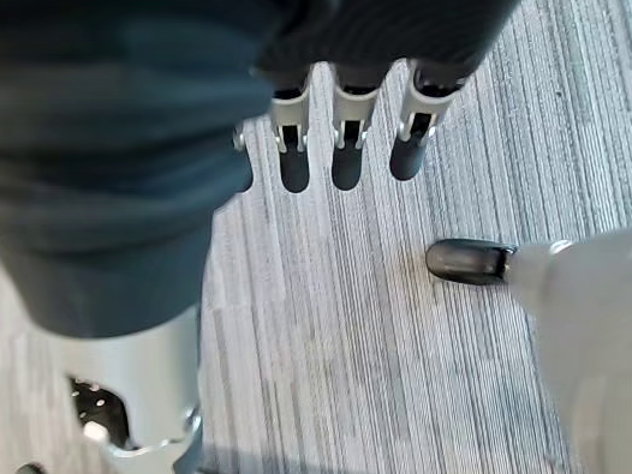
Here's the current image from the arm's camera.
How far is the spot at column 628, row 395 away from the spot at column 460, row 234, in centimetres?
approx. 45.5 centimetres

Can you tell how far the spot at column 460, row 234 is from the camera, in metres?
approx. 0.614 metres

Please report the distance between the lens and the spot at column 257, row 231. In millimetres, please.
approx. 726 millimetres

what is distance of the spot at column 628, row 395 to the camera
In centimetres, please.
approx. 17.4 centimetres

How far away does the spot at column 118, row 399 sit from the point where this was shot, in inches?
approx. 2.3 inches

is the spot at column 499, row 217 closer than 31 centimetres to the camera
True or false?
false

